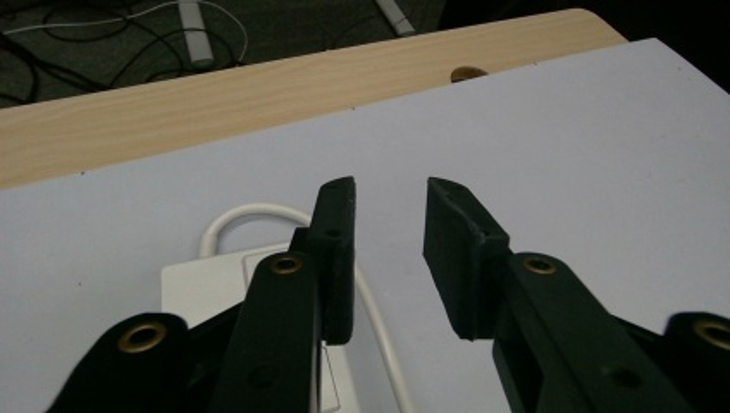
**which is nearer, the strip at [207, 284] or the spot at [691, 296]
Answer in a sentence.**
The strip at [207, 284] is nearer the lens.

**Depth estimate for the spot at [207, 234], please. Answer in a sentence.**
Its depth is about 22.9 centimeters.

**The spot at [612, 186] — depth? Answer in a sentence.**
It's roughly 30.2 centimeters from the lens.

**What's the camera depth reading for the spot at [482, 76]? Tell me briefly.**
35.6 centimeters.

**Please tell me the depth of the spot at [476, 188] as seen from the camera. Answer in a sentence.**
I'd say 28.5 centimeters.

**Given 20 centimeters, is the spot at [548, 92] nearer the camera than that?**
Nope.

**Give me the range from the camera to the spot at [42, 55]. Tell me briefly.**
Looks like 130.8 centimeters.

